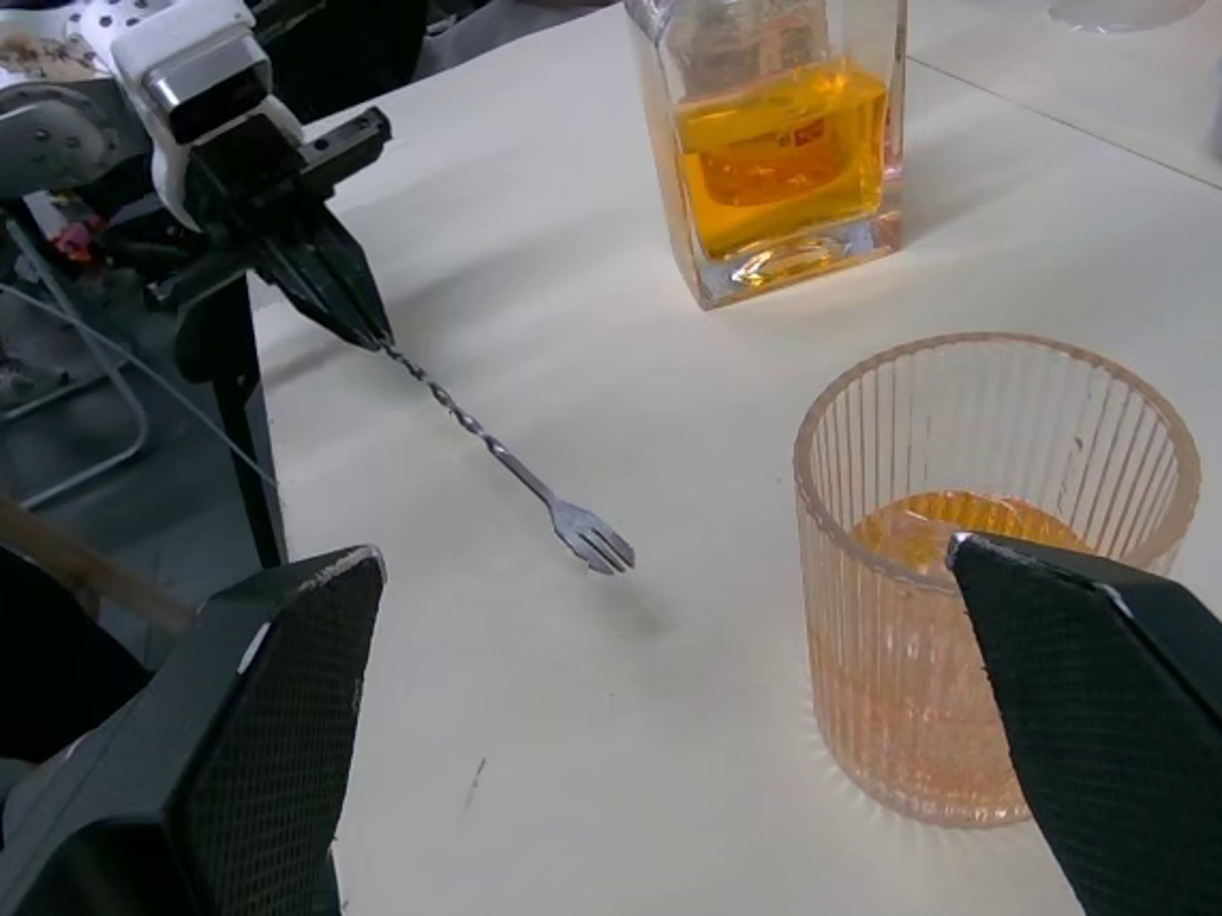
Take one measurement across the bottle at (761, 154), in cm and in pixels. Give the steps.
True span: about 9.3 cm
Edge pixels: (655, 154), (899, 154)
Span in pixels = 899 - 655 = 244 px
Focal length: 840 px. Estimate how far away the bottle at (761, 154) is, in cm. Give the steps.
Distance from the camera = focal length * true span / span in pixels = 840 * 9.3 / 244 = 32.0 cm
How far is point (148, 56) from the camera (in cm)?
27.3
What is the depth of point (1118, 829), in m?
0.072
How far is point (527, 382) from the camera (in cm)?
34.9
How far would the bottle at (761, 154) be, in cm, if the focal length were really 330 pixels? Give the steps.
Distance from the camera = focal length * true span / span in pixels = 330 * 9.3 / 244 = 12.6 cm
